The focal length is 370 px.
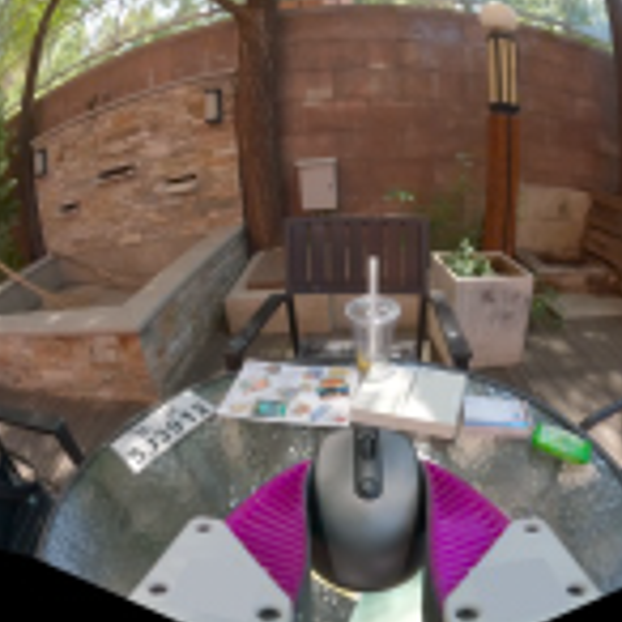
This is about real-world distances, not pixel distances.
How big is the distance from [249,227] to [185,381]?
1.613m

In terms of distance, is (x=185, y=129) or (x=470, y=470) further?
(x=185, y=129)

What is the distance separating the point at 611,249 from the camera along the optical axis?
2.507m

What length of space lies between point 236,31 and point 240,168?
132.8 centimetres

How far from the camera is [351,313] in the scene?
59.2 centimetres

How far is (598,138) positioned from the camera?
8.485 ft

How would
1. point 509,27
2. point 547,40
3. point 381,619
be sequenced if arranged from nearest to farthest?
point 381,619
point 509,27
point 547,40

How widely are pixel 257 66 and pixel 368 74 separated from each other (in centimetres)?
96.1

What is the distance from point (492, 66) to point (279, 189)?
2.025 metres

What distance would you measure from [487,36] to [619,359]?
7.003ft

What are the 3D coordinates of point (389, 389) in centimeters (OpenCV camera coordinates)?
(11.4, 11.6, 53.1)

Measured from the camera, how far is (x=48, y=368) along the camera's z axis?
5.777 feet

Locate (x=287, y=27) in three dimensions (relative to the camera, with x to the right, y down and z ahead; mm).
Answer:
(-316, -2530, 2601)

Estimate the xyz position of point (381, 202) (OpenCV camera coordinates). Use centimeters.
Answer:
(61.4, -98.9, 323.5)

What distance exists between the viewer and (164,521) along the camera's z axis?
0.375 meters

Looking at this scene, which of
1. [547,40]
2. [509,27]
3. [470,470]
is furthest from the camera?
[547,40]

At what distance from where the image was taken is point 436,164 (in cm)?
302.8

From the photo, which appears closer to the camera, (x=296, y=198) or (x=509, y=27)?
(x=509, y=27)

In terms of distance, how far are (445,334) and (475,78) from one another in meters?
2.982

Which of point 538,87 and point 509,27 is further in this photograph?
point 538,87

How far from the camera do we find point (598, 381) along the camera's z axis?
153.8cm

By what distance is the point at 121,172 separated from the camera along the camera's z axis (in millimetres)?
3071

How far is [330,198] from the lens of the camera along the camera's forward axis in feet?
10.184
